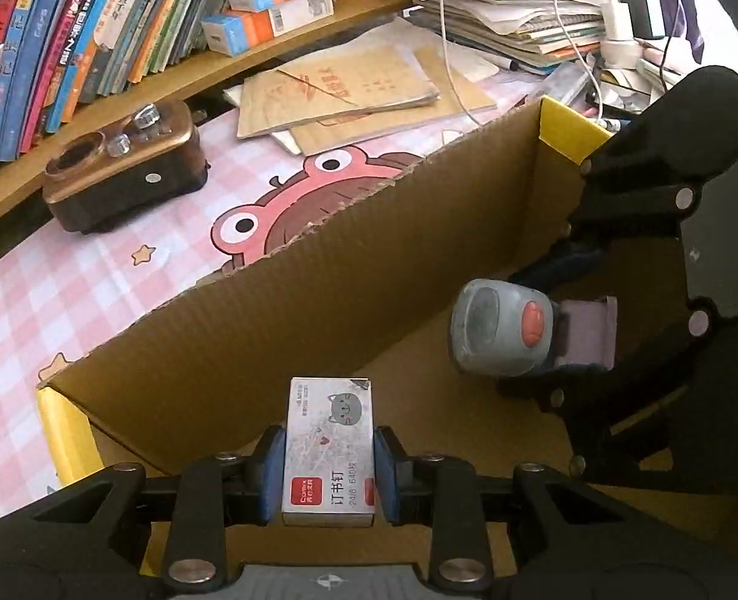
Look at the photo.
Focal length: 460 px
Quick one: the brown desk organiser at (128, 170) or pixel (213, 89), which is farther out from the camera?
pixel (213, 89)

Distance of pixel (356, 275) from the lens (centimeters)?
18.7cm

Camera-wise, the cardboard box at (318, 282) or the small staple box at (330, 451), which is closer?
the small staple box

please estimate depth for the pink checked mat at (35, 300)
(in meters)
0.296m

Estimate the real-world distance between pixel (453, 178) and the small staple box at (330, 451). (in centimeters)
11.9cm

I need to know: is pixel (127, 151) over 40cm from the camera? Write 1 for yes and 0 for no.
0

